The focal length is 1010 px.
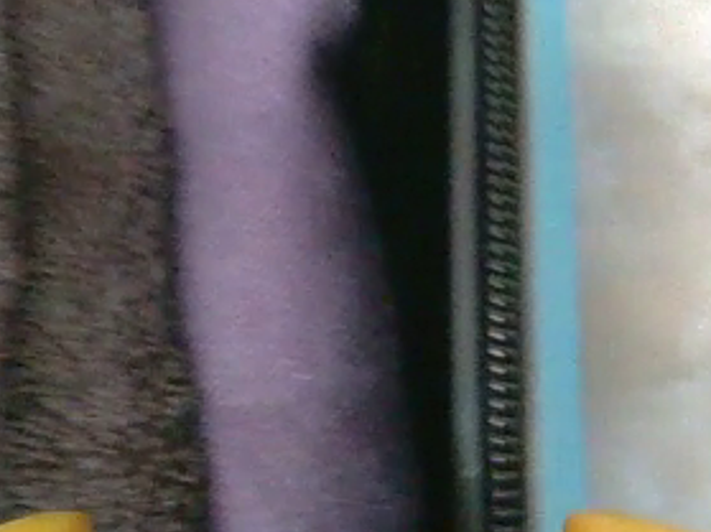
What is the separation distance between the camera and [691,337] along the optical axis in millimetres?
205

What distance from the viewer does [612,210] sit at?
21.1 cm

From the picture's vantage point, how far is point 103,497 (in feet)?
0.43

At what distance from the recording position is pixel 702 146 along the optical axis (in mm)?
206

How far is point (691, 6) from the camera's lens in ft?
0.68

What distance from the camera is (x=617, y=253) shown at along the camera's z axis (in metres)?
0.21

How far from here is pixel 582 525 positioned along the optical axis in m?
0.09

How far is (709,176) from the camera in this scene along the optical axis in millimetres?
205

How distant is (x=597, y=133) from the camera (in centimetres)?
21.3
